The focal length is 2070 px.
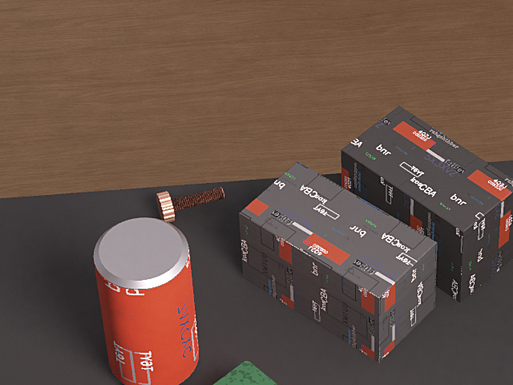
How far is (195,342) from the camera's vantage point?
1489mm

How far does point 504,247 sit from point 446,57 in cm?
154.0

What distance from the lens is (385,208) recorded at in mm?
1544

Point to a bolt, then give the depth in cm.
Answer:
[184,202], 160.3 cm

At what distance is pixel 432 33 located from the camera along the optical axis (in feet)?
10.178

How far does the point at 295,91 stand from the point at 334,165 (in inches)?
6.34

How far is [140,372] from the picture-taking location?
1.476 meters

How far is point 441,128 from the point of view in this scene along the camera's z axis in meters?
2.964

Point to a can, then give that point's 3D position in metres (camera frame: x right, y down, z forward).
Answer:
[147,301], at (-0.075, 0.075, 1.418)

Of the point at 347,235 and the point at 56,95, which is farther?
the point at 56,95

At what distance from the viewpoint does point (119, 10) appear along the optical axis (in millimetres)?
3167

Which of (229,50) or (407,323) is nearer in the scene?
(407,323)

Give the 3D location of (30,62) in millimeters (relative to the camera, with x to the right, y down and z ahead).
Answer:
(-337, -195, 3095)

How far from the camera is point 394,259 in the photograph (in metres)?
1.475

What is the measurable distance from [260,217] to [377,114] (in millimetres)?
1497

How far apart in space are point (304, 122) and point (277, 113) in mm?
43

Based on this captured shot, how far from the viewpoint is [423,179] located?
1.520 metres

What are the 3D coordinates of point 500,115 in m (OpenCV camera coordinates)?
(0.351, -0.111, 2.978)
